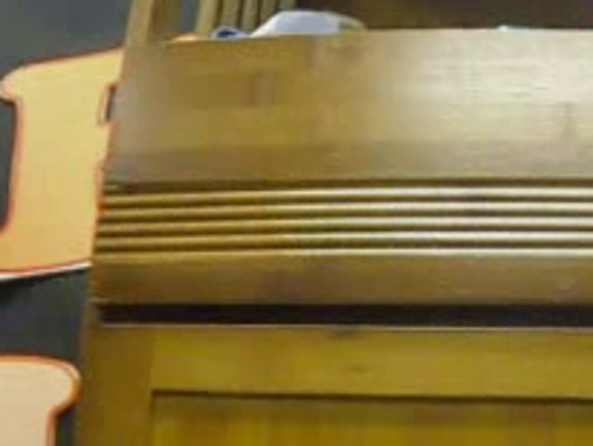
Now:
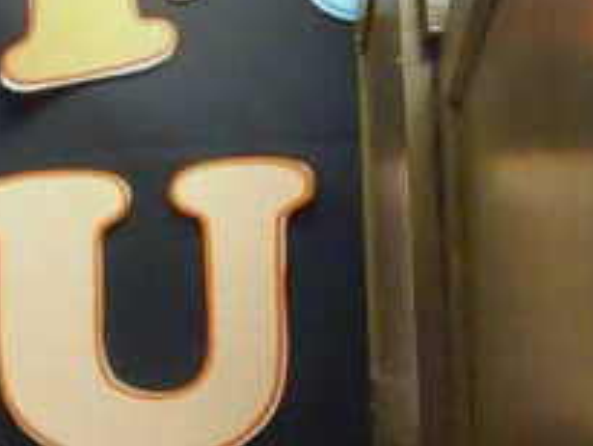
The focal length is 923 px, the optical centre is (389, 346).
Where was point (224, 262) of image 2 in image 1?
out of view
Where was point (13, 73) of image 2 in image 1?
out of view
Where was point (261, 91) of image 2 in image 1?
hidden
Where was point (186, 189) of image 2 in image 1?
hidden
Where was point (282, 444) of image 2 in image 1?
out of view
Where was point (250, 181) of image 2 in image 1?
hidden
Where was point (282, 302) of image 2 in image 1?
out of view
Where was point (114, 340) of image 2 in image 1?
out of view
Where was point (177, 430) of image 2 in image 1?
out of view
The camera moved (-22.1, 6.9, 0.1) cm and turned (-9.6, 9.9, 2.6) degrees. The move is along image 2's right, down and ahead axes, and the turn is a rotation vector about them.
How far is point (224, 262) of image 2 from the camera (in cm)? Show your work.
Same point in image 1: out of view, so can't triangulate
Depth by eye ≈ 82.9 cm
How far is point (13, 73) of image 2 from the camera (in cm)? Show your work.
Same point in image 1: out of view, so can't triangulate
Depth by eye ≈ 81.9 cm
